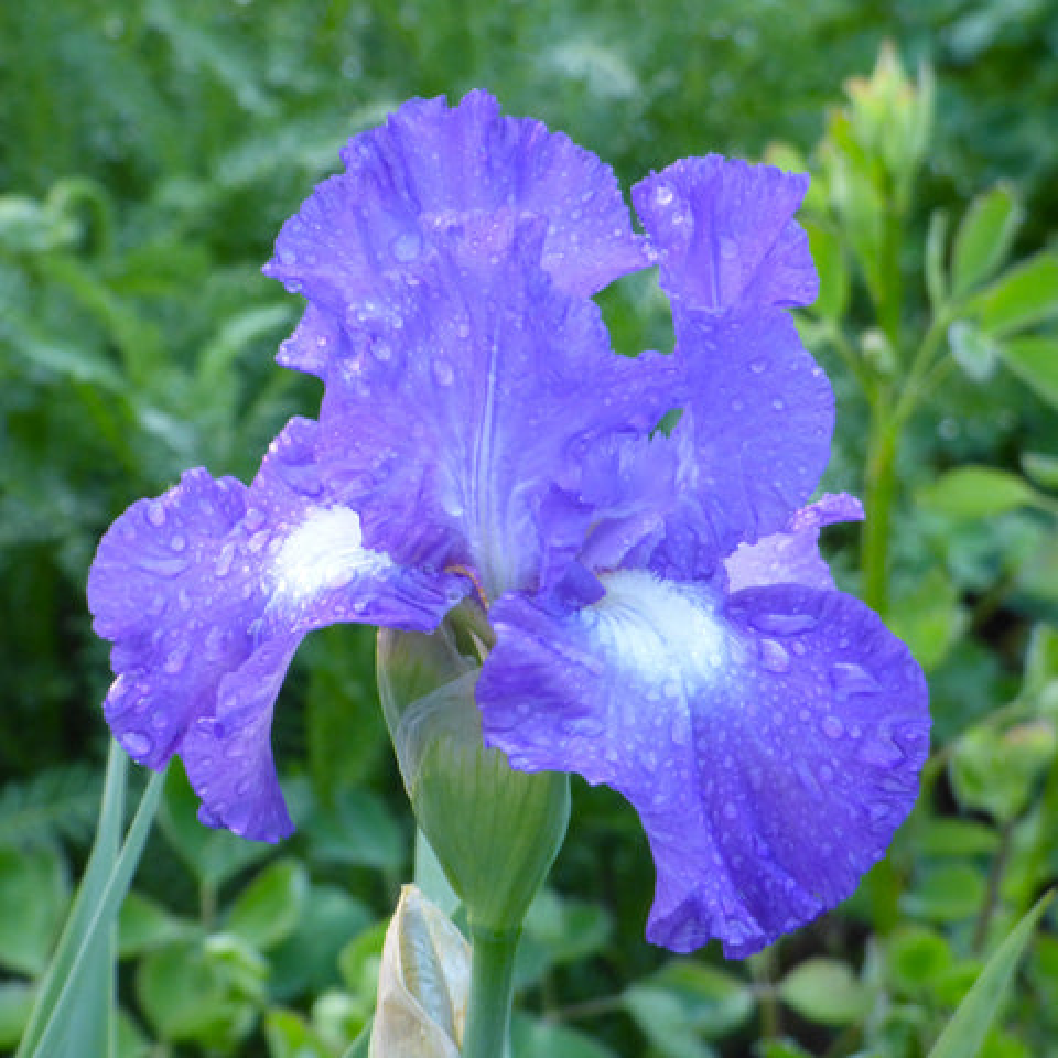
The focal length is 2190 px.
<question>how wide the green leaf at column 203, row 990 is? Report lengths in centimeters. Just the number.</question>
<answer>2.6</answer>
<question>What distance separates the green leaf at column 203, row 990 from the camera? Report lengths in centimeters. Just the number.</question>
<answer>54.2</answer>
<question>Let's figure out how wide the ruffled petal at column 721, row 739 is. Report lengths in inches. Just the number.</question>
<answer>2.4</answer>
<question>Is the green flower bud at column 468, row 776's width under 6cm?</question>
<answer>Yep</answer>
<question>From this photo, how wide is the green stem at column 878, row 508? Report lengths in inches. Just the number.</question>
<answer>0.2</answer>
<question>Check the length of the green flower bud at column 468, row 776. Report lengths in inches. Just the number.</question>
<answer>1.8</answer>
